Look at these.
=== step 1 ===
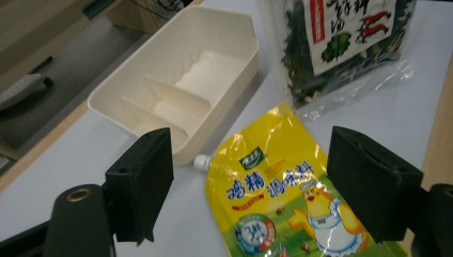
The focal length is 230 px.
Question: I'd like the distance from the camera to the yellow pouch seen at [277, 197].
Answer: around 10.0 inches

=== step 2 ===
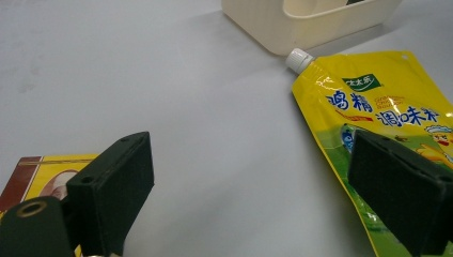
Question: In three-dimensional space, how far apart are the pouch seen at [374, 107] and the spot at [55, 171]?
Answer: around 9.7 inches

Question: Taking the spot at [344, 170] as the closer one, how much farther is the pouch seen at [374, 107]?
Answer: around 2.3 inches

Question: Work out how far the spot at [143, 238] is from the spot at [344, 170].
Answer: around 5.1 inches

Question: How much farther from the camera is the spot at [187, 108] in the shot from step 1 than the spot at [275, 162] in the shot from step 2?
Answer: 7.2 inches

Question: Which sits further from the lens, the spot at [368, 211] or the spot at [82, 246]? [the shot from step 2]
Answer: the spot at [368, 211]

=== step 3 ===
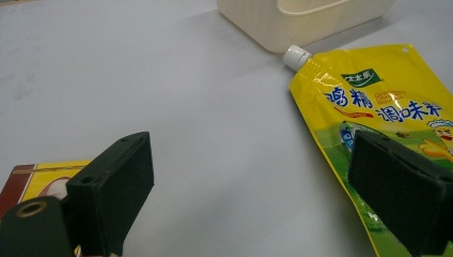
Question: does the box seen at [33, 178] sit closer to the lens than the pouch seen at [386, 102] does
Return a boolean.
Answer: true

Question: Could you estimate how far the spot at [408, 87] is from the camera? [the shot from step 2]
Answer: around 8.7 inches

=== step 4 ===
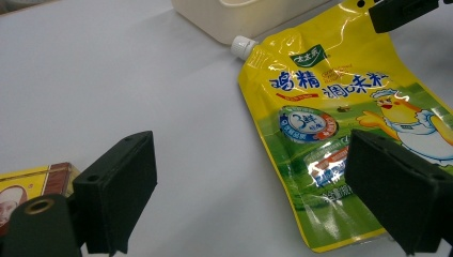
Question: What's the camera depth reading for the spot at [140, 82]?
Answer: around 8.8 inches

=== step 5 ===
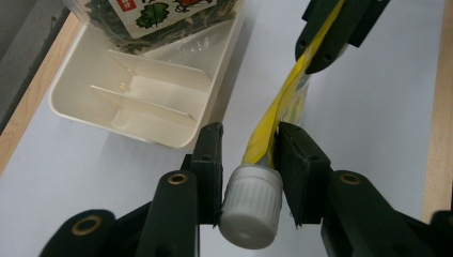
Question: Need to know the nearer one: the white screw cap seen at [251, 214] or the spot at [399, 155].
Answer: the white screw cap seen at [251, 214]

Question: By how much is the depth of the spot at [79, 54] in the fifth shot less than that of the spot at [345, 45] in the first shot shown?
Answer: 1.5 inches

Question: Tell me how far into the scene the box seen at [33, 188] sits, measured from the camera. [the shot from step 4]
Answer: around 5.3 inches

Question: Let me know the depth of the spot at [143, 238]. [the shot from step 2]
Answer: around 5.2 inches

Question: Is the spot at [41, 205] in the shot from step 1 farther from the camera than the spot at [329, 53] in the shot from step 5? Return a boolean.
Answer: true

